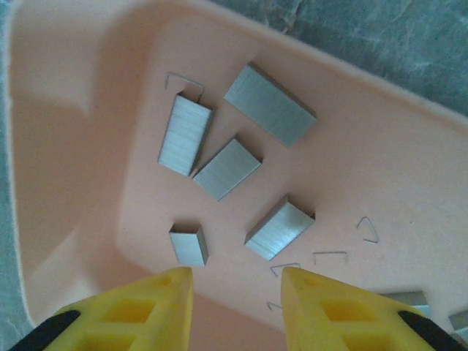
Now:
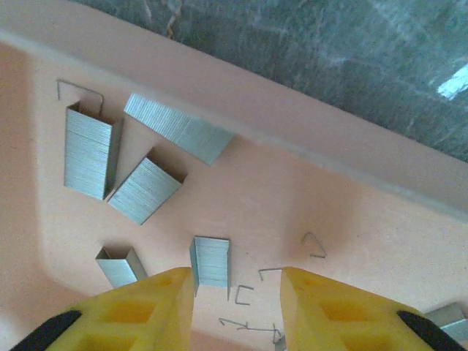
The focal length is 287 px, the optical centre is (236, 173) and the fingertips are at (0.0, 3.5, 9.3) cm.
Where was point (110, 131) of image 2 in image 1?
[208, 115]
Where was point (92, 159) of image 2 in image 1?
[187, 139]
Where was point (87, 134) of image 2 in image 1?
[187, 117]
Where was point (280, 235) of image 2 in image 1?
[338, 218]
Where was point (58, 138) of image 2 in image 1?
[156, 121]
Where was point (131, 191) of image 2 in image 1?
[216, 169]
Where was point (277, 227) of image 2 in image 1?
[336, 210]
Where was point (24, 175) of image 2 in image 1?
[122, 153]
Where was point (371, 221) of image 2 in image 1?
[424, 209]
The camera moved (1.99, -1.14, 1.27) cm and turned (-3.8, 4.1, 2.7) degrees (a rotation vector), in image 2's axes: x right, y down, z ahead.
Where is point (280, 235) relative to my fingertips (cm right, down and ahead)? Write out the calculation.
Same point in image 1: (338, 218)
Lens distortion: small
With the camera's turn undone = (338, 218) rotated by (3.8, -4.1, -2.7) degrees = (316, 194)
Disparity in y = 194 - 235 = -41 px
Pixels from centre = 194 - 173 = 21 px
Depth = (focal length * move down - pixels from centre * move ahead) / disparity = (287 * (-1.14) - 21 * 1.27) / (-41) = (-327.18 - 26.67) / (-41) = -353.85 / (-41) = 8.6 cm
Right of the camera = (x - centre x) * depth / focal length = (280 - 236) * 8.6 / 287 = 1.3 cm
Down from the camera = (y - centre y) * depth / focal length = (235 - 173) * 8.6 / 287 = 1.9 cm
Offset = (right, down, depth) - fingertips = (1.3, 1.9, 8.6) - (0.0, 3.5, 9.3) = (1.3, -1.6, -0.7) cm
Would closing now pinch that exact spot? maybe
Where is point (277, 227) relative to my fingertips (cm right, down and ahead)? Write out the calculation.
Same point in image 1: (336, 210)
Lens distortion: small
With the camera's turn undone = (336, 210) rotated by (3.8, -4.1, -2.7) degrees = (314, 186)
Disparity in y = 186 - 227 = -41 px
Pixels from centre = 186 - 173 = 13 px
Depth = (focal length * move down - pixels from centre * move ahead) / disparity = (287 * (-1.14) - 13 * 1.27) / (-41) = (-327.18 - 16.51) / (-41) = -343.69 / (-41) = 8.4 cm
Right of the camera = (x - centre x) * depth / focal length = (277 - 236) * 8.4 / 287 = 1.2 cm
Down from the camera = (y - centre y) * depth / focal length = (227 - 173) * 8.4 / 287 = 1.6 cm
Offset = (right, down, depth) - fingertips = (1.2, 1.6, 8.4) - (0.0, 3.5, 9.3) = (1.2, -1.9, -0.9) cm
Would closing now pinch that exact spot? no
